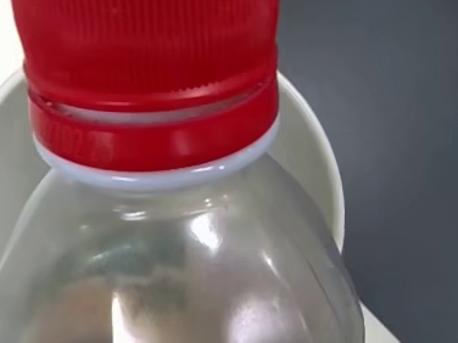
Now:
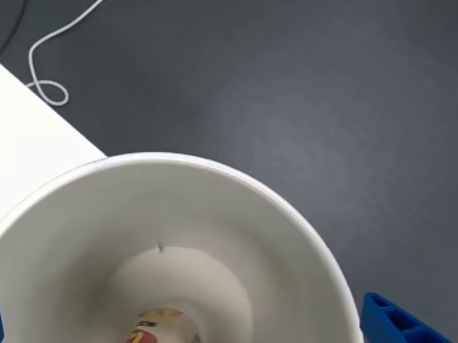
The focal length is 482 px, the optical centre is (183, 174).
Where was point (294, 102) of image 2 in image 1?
[314, 40]
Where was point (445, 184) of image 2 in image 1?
[457, 134]
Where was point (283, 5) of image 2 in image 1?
out of view
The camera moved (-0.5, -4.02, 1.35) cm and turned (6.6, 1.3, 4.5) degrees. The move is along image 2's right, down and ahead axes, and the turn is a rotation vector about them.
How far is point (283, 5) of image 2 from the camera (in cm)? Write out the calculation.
Same point in image 1: out of view, so can't triangulate
Depth by eye ≈ 137.6 cm
